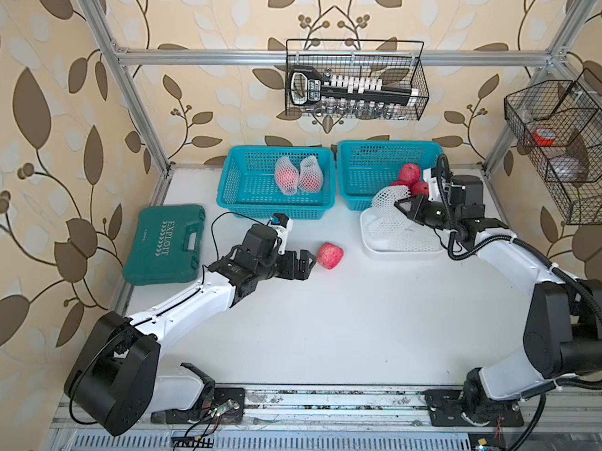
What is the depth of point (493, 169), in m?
1.241
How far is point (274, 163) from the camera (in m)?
1.171
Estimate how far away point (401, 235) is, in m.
0.994
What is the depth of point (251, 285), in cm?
64.4
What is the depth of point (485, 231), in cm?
63.6
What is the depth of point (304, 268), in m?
0.763
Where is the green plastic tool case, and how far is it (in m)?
(166, 246), 0.965 m
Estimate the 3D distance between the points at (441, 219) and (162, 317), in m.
0.601
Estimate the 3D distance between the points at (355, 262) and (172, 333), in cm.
61.1
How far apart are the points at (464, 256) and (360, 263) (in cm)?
40.2
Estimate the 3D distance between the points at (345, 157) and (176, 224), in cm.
59.0
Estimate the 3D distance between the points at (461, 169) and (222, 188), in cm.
83.8
